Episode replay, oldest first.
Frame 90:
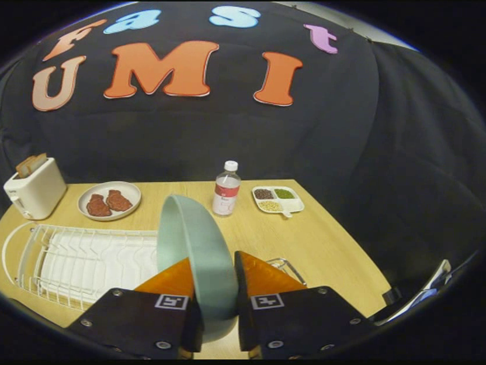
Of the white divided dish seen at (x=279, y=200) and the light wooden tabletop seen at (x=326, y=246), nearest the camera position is the light wooden tabletop.
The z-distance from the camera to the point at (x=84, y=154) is 18.7 inches.
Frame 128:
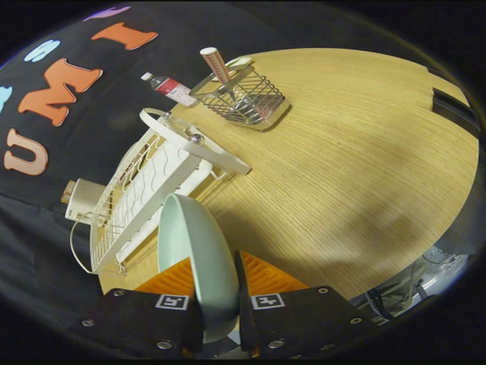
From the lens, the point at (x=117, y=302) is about 2.2 inches away.
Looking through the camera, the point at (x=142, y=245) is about 12.8 inches away.
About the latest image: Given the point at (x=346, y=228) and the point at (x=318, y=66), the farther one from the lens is the point at (x=318, y=66).
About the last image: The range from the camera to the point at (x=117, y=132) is 23.6 inches.
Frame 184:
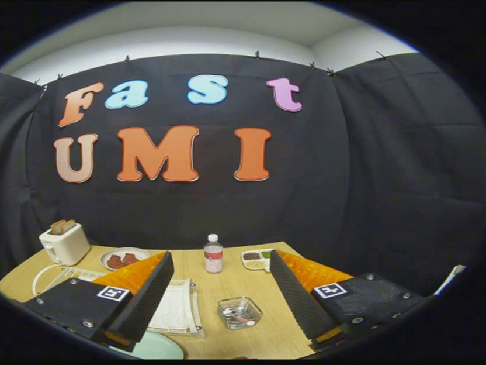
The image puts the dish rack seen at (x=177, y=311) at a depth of 13.8 inches.
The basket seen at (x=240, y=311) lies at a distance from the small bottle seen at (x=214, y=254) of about 9.0 inches.
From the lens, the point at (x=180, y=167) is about 27.8 inches away.
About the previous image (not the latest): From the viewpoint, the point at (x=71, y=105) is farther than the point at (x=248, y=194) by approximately 8.2 inches.
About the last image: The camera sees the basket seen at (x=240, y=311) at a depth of 13.8 inches.
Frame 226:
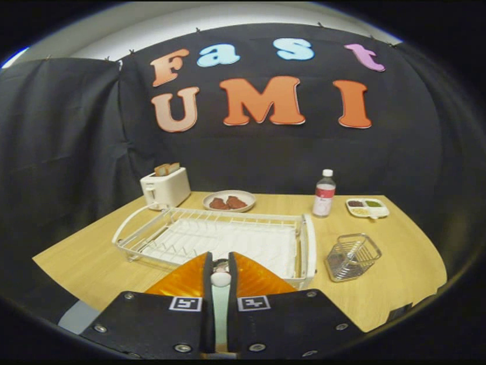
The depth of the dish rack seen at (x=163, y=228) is 20.1 inches.
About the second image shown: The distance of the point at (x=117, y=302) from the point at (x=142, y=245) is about 12.4 inches.
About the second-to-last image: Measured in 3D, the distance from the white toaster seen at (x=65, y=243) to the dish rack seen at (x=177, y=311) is 17.4 inches.
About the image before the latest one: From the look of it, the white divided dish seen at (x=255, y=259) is 26.3 inches from the camera.
